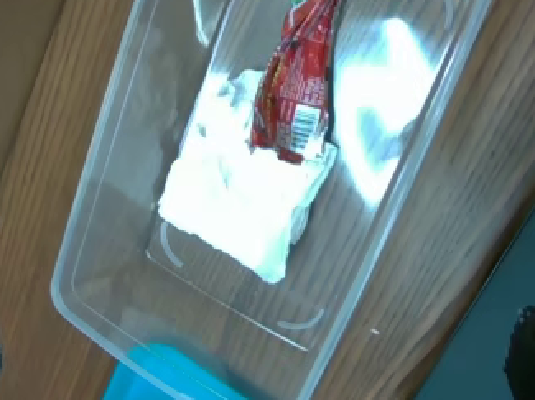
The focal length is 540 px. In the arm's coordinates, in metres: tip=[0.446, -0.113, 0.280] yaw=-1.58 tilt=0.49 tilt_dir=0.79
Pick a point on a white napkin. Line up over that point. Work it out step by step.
White napkin: pixel (239, 196)
Spot straight below the gripper: (406, 153)
Gap right in the image ≈ -0.120 m
Gap up in the image ≈ -0.038 m
Image right, in the arm's axes = (cos(yaw), sin(yaw)) = (cos(-1.58), sin(-1.58)) = (-0.009, -1.000)
Image up, in the arm's axes = (-sin(yaw), cos(yaw)) = (1.000, -0.009)
Move = gap right × image right + gap up × image up = -0.120 × (-0.009, -1.000) + (-0.038) × (1.000, -0.009) = (-0.037, 0.120) m
New position = tip + move = (0.446, -0.113) + (-0.037, 0.120) = (0.409, 0.007) m
Length of the move = √((-0.037)² + 0.120²) = 0.126 m
Lined up already (within 0.02 m)? 0.126 ≥ 0.02, so no
